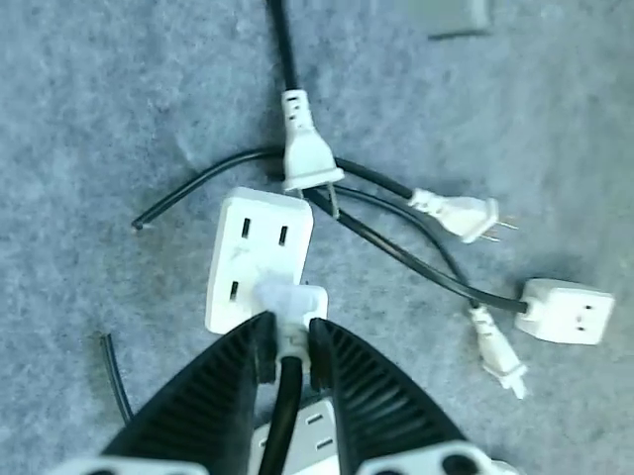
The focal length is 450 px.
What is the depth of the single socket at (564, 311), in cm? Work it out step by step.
True span ≈ 3.2 cm
Edges: (556, 342), (572, 282)
Span in pixels = √((572 - 556)² + (342 - 282)²) = 62 px
Distance from the camera = focal length · true span / span in pixels = 450 · 3.2 / 62 = 23.2 cm
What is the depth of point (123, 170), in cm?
16.4
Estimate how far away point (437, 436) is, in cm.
8.2
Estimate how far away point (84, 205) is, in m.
0.162
